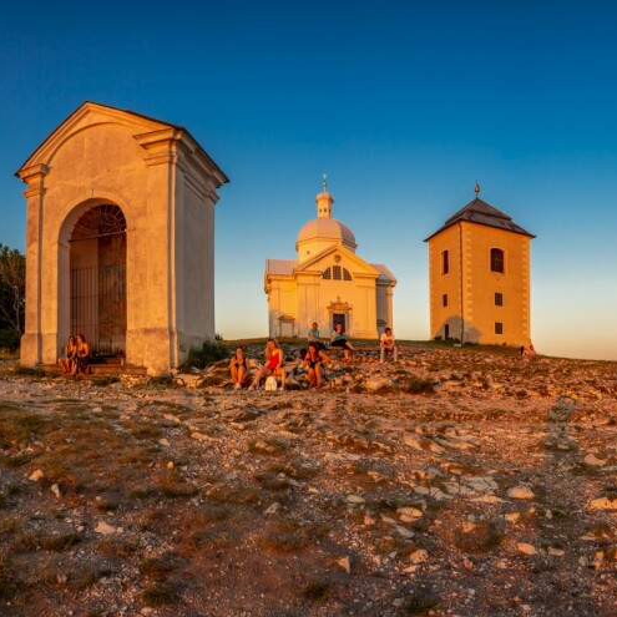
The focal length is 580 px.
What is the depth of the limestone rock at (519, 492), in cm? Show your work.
Edge pixels: (506, 492), (534, 494)
True size ≈ 34.5 cm
Apparent size = √((534 − 506)² + (494 − 492)²) = 28 px
Depth = focal length × true size / apparent size = 580 × 34.5 / 28 = 714.6 cm
